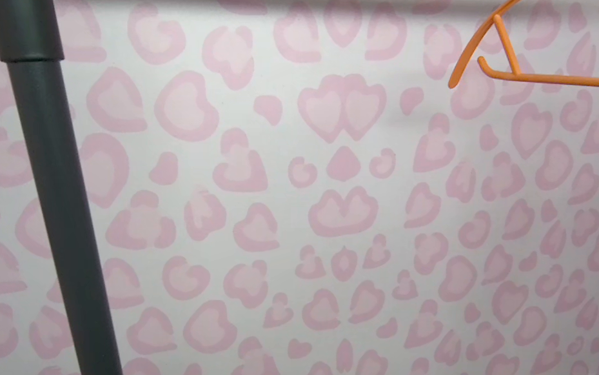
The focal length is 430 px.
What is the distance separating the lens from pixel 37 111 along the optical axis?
20.1cm

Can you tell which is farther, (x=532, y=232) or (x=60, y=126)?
(x=532, y=232)

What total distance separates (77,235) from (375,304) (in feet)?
1.62

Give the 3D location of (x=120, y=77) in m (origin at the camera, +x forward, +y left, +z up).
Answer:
(0.478, 0.191, 0.106)

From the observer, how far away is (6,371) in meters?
0.48

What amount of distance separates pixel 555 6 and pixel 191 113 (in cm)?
51.5

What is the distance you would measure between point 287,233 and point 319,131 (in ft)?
0.42

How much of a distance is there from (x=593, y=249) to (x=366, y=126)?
49.2 cm

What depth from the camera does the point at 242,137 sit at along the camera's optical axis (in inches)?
20.90

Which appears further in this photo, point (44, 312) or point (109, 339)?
point (44, 312)

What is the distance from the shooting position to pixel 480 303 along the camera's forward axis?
2.288ft

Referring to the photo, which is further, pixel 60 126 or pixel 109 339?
pixel 109 339

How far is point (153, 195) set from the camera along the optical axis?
0.51 meters

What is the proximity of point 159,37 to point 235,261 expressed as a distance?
25.8 cm

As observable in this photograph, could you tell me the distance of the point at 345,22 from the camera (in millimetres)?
547

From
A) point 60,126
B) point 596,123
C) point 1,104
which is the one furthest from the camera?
point 596,123

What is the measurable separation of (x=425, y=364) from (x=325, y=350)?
18.7 cm

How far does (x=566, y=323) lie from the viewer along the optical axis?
771mm

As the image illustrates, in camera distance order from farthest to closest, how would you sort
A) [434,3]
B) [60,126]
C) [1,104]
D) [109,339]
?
[434,3] > [1,104] > [109,339] > [60,126]

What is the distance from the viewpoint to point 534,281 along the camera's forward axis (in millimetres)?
723

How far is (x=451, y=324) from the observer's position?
2.254 feet

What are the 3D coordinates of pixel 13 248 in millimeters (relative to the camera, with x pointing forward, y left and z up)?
(468, 313, -65)

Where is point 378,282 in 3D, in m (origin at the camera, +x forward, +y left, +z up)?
(0.629, -0.117, -0.134)
